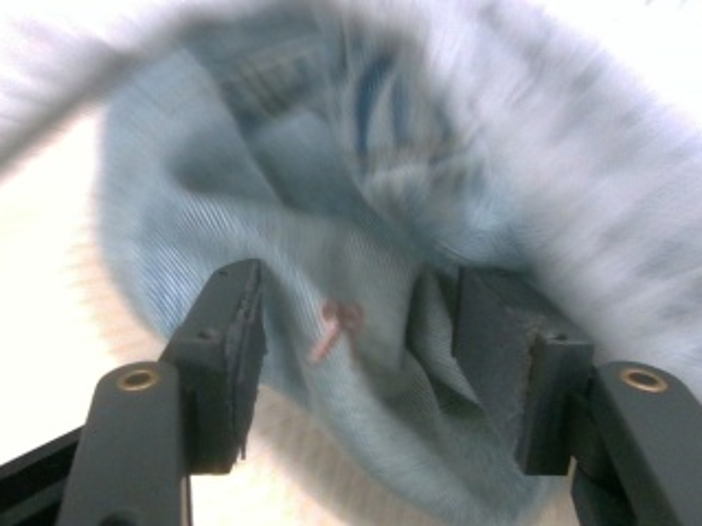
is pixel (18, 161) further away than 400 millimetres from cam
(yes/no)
no
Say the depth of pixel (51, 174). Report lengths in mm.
183 millimetres
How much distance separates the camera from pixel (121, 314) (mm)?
161 millimetres
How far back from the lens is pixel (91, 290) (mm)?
164 millimetres
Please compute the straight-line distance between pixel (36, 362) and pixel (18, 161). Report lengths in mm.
87 millimetres
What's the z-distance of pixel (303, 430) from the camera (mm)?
148 millimetres
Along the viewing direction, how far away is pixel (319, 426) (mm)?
143 millimetres
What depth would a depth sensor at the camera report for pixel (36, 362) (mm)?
152 millimetres
